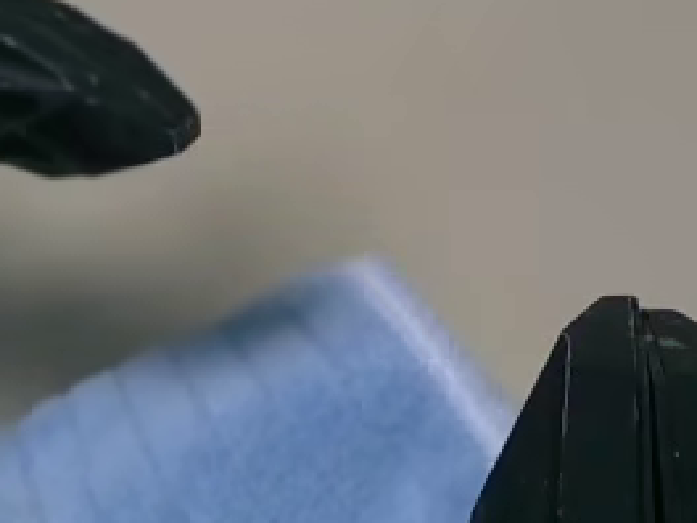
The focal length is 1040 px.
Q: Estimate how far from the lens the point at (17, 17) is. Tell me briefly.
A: 19.3 centimeters.
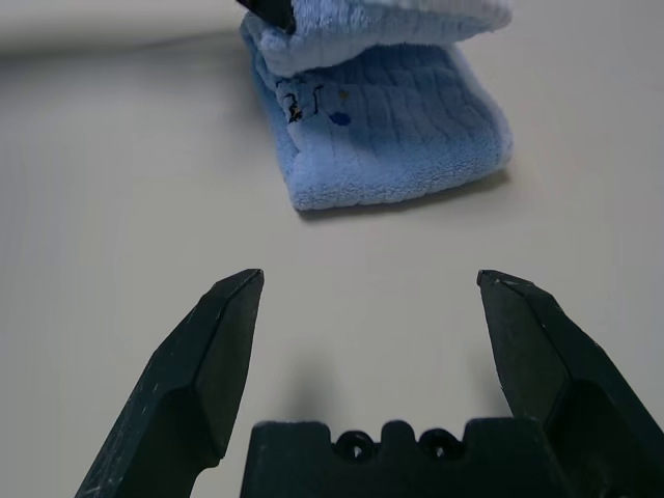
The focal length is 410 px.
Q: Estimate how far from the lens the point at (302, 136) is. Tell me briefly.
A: 21.1 centimeters.
